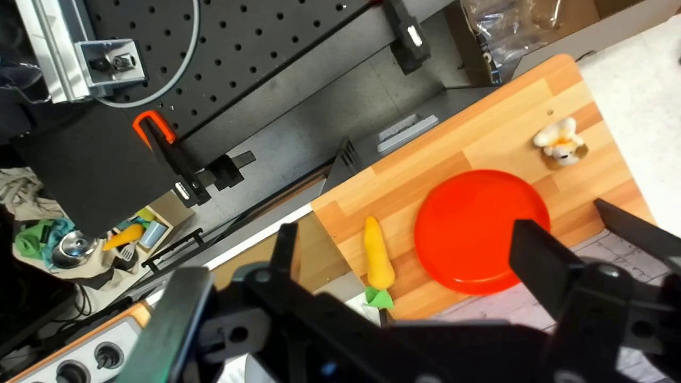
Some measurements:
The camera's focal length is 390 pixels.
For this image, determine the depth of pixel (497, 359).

Its depth is about 0.085 meters.

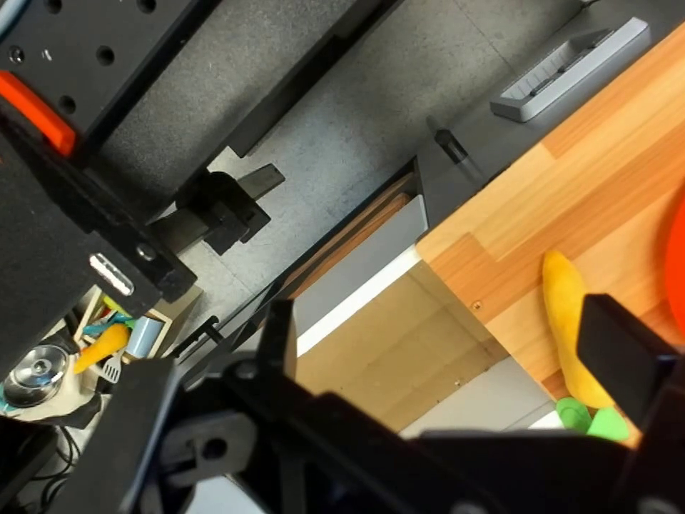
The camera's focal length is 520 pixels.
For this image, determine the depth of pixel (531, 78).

Its depth is about 0.511 meters.

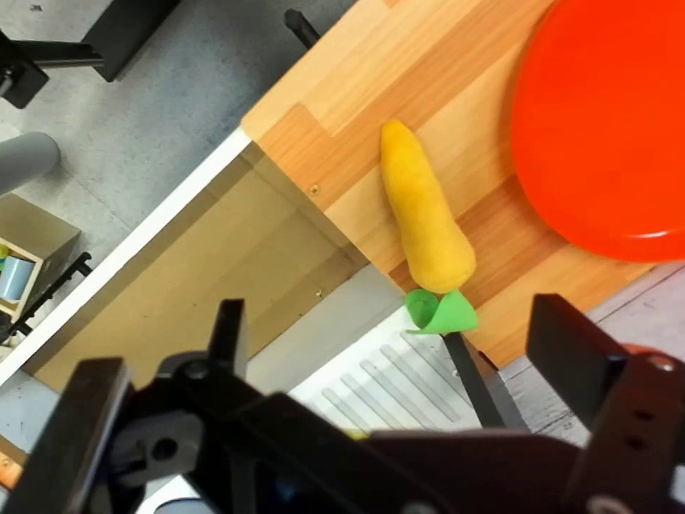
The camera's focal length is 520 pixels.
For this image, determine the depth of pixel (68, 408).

Its depth is about 0.095 meters.

